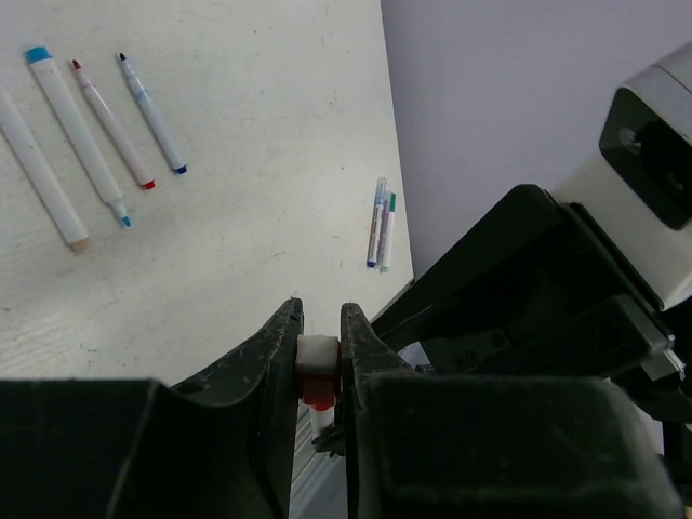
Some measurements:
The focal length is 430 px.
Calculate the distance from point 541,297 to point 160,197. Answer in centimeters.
26.8
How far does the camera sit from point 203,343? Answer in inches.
13.9
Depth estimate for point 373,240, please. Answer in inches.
24.1
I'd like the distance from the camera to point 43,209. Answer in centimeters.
24.8
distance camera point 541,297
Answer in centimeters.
16.2
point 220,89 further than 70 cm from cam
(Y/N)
N
